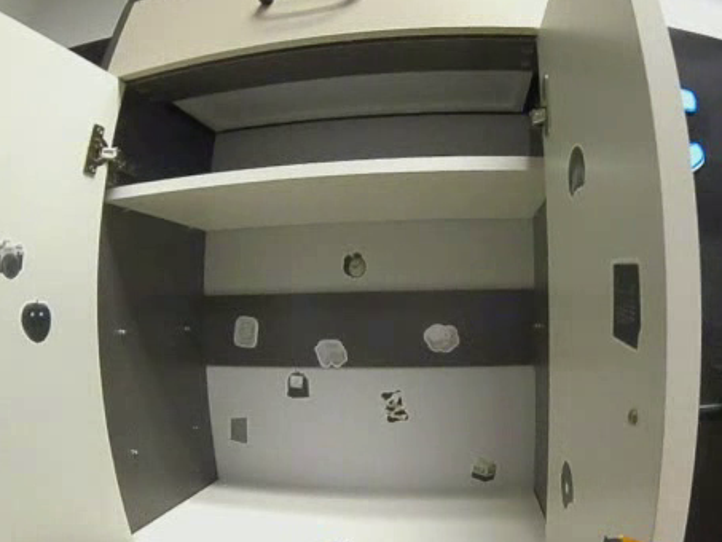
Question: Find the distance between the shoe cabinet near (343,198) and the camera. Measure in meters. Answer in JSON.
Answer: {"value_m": 0.594}

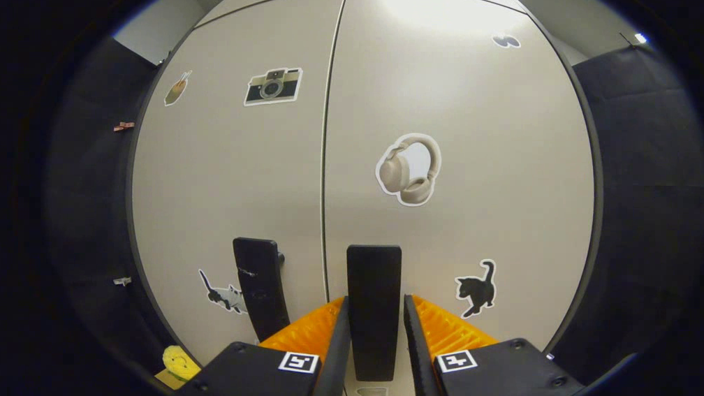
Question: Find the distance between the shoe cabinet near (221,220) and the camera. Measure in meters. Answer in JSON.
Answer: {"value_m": 0.165}

